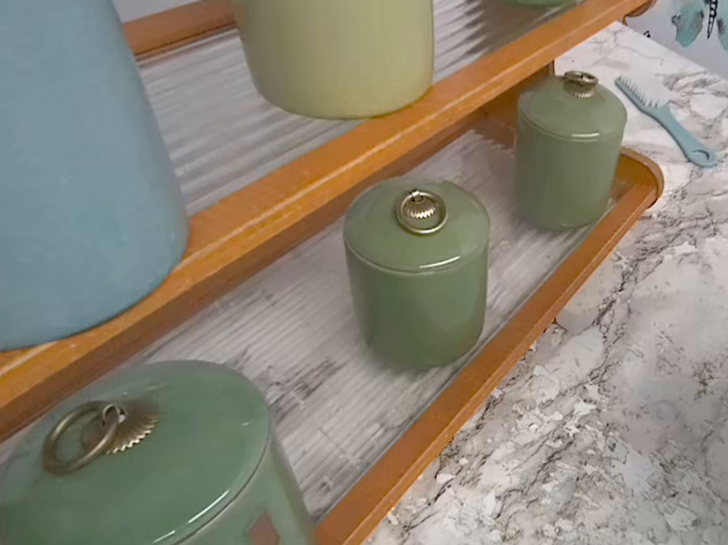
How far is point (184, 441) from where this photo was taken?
222 mm

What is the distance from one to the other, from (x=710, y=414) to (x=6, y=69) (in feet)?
1.150

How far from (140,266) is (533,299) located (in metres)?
0.253

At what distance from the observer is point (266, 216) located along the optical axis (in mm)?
228

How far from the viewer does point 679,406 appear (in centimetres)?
34.4

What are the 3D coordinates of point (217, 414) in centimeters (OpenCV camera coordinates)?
(-4.5, 4.5, 22.9)

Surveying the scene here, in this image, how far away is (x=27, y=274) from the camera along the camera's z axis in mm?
177

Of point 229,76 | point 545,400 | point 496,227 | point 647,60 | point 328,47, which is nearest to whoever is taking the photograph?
point 328,47

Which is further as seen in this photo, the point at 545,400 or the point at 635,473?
the point at 545,400

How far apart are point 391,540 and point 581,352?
0.534 feet

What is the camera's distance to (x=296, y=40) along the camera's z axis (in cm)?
25.3

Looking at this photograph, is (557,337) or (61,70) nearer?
(61,70)

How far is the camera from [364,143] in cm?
25.7

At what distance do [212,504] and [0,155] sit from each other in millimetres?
104

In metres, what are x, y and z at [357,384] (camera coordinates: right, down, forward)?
(-0.001, 0.061, 0.371)

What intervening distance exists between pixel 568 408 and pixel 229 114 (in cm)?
22.5

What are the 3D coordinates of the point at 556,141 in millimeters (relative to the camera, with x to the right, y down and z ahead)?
(122, -79, 389)

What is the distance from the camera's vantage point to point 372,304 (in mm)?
333

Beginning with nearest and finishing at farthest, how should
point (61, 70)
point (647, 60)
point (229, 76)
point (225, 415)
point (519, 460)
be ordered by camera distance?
point (61, 70), point (225, 415), point (229, 76), point (519, 460), point (647, 60)

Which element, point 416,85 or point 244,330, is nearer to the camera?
point 416,85

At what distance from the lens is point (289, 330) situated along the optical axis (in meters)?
0.405

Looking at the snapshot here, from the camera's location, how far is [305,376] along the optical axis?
14.88 inches

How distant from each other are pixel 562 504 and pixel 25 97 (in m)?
0.268
